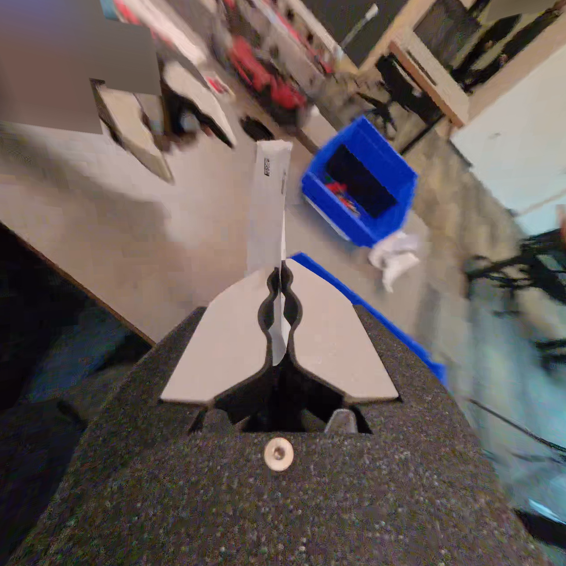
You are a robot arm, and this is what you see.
[request] What is the depth value of the spot at pixel (417, 77)? Tell me briefly.
[reply] About 1365 millimetres from the camera.
[request] Need depth of the spot at pixel (501, 404) from the camera. Answer in a sentence.
[reply] I'd estimate 1782 millimetres.
[request] Compared with the spot at pixel (438, 74), is the spot at pixel (109, 282) farther from the camera?
[reply] nope
[request] Camera-to-spot at pixel (101, 287) range? Answer in a sentence.
[reply] Its depth is about 292 millimetres.
[request] What's the distance from my viewpoint to the spot at pixel (363, 201)? Answer in a sentence.
[reply] The spot at pixel (363, 201) sits about 613 millimetres away.
[request] What is the distance between the camera and the spot at pixel (27, 446)? Tell me briefly.
[reply] About 231 millimetres.
